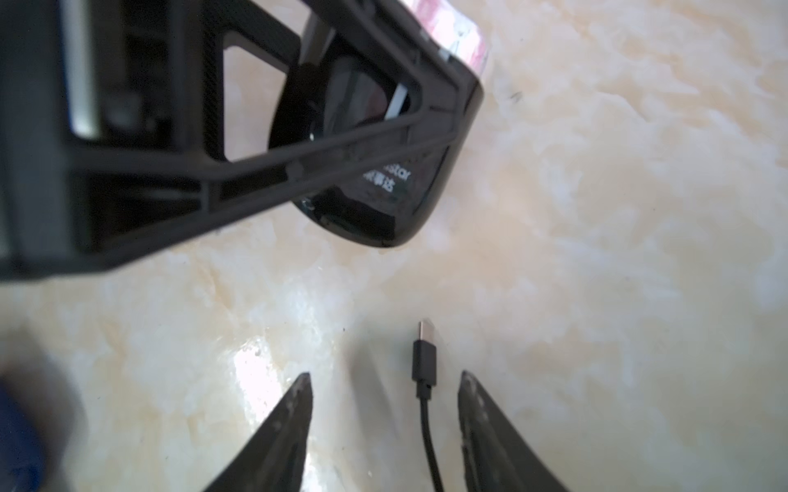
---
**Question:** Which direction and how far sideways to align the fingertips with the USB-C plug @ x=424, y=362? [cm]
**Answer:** 1.6 centimetres right.

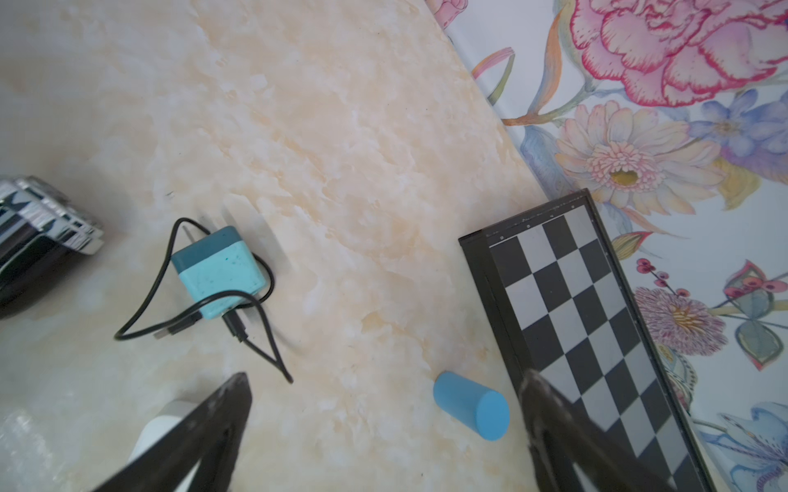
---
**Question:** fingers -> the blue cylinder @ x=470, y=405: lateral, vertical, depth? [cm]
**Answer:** 6.1 centimetres right, then 10.1 centimetres down, then 6.4 centimetres forward.

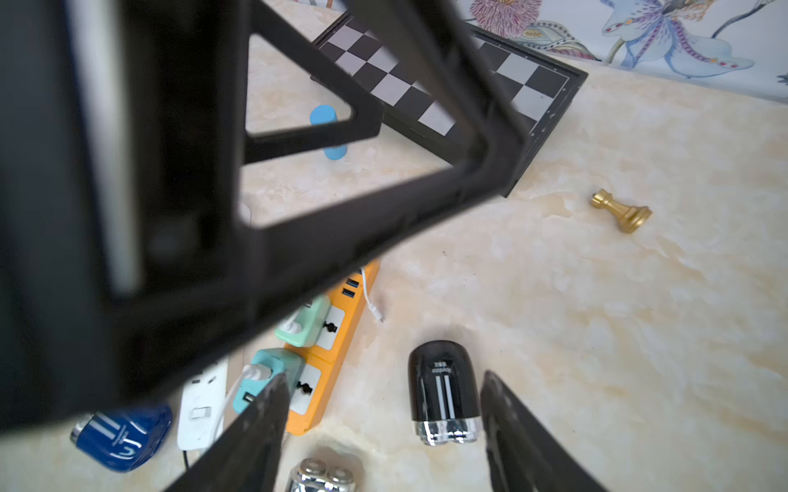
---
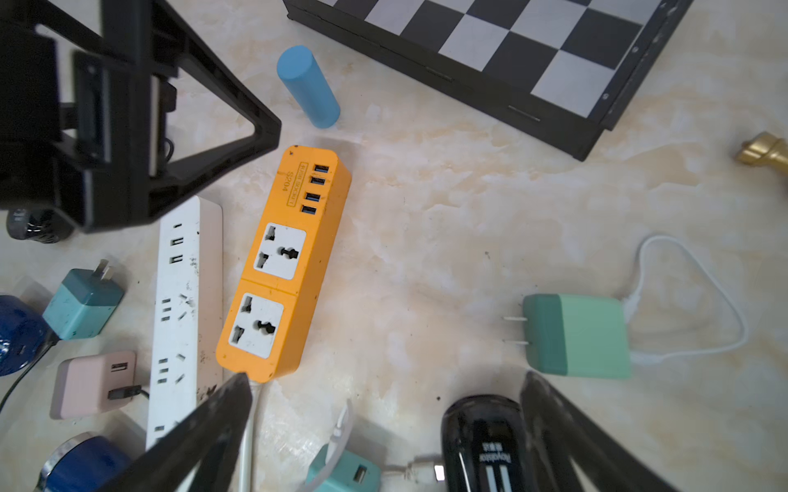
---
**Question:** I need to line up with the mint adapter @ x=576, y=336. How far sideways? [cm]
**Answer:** 10.6 centimetres right.

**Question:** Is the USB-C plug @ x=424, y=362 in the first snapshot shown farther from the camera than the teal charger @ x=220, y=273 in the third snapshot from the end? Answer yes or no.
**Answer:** No.

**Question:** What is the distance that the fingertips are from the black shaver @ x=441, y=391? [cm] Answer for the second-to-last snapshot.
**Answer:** 14.9 centimetres.

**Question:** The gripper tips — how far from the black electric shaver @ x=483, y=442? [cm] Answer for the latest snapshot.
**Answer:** 8.9 centimetres.

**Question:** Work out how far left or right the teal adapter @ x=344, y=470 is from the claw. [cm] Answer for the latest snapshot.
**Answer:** 2.4 centimetres left.

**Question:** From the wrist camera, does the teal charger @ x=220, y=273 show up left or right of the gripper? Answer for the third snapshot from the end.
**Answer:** Left.

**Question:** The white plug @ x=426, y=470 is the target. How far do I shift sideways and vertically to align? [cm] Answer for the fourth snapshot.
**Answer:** 2.6 centimetres right, then 11.5 centimetres down.

